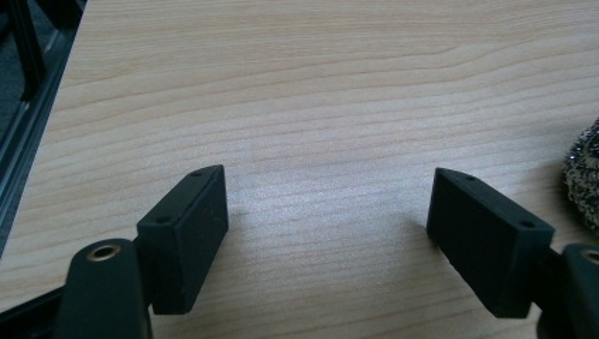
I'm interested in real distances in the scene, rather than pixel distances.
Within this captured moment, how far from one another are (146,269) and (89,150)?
0.084 meters

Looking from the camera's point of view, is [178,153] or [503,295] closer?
[503,295]

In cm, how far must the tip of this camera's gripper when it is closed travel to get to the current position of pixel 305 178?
1.0

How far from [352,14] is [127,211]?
0.473 ft

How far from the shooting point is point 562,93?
13.9 centimetres

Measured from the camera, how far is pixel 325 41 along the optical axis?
15.4 centimetres

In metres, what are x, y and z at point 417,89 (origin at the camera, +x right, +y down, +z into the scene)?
(0.054, -0.036, 0.139)

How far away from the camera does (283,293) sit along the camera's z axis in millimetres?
98

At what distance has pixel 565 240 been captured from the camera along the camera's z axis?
10.9cm

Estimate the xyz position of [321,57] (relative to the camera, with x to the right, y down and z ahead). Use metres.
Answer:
(0.011, -0.054, 0.148)

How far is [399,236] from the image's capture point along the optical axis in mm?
108

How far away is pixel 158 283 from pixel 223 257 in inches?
1.55

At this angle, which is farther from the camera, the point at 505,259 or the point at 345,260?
the point at 345,260

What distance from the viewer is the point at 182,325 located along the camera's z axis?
0.093 meters

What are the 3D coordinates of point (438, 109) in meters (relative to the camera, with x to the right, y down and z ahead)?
(0.062, -0.026, 0.134)

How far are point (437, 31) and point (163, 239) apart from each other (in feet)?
0.534

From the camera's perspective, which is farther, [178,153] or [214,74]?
[214,74]

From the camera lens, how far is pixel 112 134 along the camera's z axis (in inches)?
4.95

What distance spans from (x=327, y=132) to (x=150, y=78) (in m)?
0.086

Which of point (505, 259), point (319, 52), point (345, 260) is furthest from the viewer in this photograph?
point (319, 52)

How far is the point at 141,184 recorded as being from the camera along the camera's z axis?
115mm

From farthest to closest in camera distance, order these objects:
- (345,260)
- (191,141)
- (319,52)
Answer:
(319,52) > (191,141) > (345,260)

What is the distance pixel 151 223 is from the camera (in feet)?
0.198

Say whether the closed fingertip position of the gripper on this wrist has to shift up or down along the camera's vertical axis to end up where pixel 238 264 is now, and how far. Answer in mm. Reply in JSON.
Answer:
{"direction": "down", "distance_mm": 25}

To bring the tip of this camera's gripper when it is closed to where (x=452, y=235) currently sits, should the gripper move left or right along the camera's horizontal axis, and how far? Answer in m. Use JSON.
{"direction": "right", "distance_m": 0.031}

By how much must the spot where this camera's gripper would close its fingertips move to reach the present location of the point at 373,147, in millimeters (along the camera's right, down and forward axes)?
(20, -15, 12)

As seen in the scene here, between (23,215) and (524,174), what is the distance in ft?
0.620
